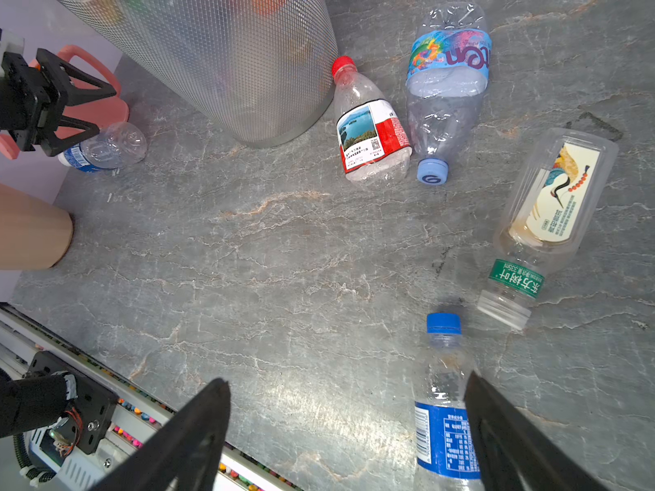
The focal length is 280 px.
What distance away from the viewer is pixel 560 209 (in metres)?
0.212

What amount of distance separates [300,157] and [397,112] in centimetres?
14.3

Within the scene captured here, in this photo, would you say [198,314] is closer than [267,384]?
No

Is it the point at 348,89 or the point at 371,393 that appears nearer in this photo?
the point at 371,393

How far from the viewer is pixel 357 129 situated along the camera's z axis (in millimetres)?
320

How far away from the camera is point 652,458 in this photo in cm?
20.1

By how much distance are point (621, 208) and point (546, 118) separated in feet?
0.367

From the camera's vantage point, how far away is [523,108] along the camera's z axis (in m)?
0.294

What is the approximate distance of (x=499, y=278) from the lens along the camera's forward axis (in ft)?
0.774

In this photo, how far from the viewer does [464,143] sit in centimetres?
30.7

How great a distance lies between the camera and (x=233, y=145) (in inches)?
17.45

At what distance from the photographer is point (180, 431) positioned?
75 millimetres

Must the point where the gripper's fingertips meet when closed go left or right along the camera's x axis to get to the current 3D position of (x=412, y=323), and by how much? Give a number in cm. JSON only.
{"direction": "right", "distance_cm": 8.4}

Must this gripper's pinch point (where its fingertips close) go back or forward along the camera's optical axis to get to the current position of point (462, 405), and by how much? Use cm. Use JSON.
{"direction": "forward", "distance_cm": 11.3}

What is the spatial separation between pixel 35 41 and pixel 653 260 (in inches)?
38.36

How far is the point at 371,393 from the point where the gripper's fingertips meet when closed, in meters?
0.217

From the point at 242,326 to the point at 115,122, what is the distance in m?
0.458

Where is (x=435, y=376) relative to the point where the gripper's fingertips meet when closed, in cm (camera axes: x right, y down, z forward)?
(8.7, 5.7, 14.0)

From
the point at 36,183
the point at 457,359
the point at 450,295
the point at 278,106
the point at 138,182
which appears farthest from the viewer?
the point at 36,183

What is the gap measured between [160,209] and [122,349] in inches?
8.02

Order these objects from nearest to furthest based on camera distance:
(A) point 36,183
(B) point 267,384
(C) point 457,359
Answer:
1. (C) point 457,359
2. (B) point 267,384
3. (A) point 36,183

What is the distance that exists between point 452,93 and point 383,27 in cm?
18.6

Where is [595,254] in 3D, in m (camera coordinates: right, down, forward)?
(0.251, 0.008, 0.242)

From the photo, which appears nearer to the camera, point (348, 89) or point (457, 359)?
point (457, 359)

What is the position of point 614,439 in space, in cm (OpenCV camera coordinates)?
(23.2, 14.6, 21.1)

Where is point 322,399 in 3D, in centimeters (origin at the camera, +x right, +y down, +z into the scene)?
(-0.4, 15.5, 30.3)

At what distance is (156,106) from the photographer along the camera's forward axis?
0.543m
